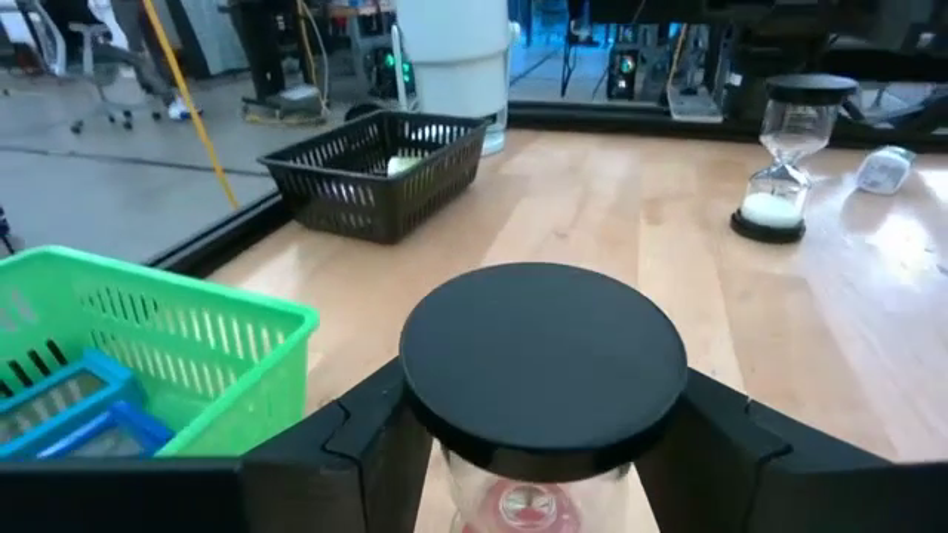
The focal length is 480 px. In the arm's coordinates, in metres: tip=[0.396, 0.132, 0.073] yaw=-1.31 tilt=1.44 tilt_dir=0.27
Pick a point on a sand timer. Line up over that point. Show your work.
Sand timer: pixel (544, 364)
Where the gripper would land: (522, 355)
Offset right in the image ~ 0.001 m
Offset up in the image ~ -0.029 m
Image right, in the arm's axes = (cos(yaw), sin(yaw)) = (cos(-1.31), sin(-1.31)) = (0.258, -0.966)
Image up, in the arm's axes = (-sin(yaw), cos(yaw)) = (0.966, 0.258)
Move = offset right * image right + offset up * image up = 0.001 * (0.258, -0.966) + (-0.029) * (0.966, 0.258) = (-0.028, -0.008) m
Goal = tip + move = (0.396, 0.132) + (-0.028, -0.008) = (0.368, 0.124) m
Length of the move = sqrt((-0.028)**2 + (-0.008)**2) = 0.029 m
Already lined up (within 0.02 m)? 0.029 >= 0.02, so no
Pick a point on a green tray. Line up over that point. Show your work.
Green tray: pixel (209, 339)
Where the gripper would land: (522, 355)
Offset right in the image ~ -0.116 m
Offset up in the image ~ 0.063 m
Image right, in the arm's axes = (cos(yaw), sin(yaw)) = (cos(-1.31), sin(-1.31)) = (0.258, -0.966)
Image up, in the arm's axes = (-sin(yaw), cos(yaw)) = (0.966, 0.258)
Move = offset right * image right + offset up * image up = -0.116 * (0.258, -0.966) + 0.063 * (0.966, 0.258) = (0.031, 0.128) m
Goal = tip + move = (0.396, 0.132) + (0.031, 0.128) = (0.427, 0.260) m
Length of the move = sqrt(0.031**2 + 0.128**2) = 0.132 m
Already lined up (within 0.02 m)? 0.132 >= 0.02, so no
